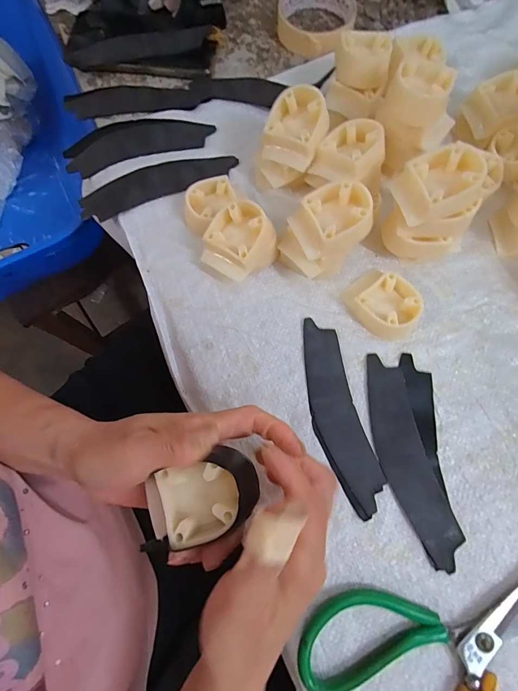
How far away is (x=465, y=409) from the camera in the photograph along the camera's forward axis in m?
0.29

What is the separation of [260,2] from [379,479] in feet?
1.80

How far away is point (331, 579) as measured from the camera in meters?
0.26

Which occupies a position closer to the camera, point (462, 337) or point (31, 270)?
point (462, 337)

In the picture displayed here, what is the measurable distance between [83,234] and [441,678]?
53.9 cm

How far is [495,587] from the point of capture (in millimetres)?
252

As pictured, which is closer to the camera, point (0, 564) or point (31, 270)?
point (0, 564)

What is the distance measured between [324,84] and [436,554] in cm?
42.1

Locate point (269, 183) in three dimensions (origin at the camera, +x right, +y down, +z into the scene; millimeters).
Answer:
(10, -156, 343)

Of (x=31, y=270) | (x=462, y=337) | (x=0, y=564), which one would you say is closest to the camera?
(x=0, y=564)

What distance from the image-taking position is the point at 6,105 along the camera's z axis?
0.60 meters

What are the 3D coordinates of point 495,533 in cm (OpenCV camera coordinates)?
(17.5, 13.9, 26.3)

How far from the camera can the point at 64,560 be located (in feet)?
0.77

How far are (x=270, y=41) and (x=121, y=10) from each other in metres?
0.18

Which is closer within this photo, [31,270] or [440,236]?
[440,236]

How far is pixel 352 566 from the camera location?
258mm

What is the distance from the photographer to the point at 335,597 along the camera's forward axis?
0.816ft

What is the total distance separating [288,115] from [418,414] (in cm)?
28.0

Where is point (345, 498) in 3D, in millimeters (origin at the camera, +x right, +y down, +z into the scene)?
(66, 117, 272)

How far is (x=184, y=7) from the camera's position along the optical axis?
1.284ft

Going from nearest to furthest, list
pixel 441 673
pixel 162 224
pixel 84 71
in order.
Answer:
1. pixel 441 673
2. pixel 162 224
3. pixel 84 71

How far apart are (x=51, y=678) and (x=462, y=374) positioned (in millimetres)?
350

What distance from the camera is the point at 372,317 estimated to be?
11.62 inches
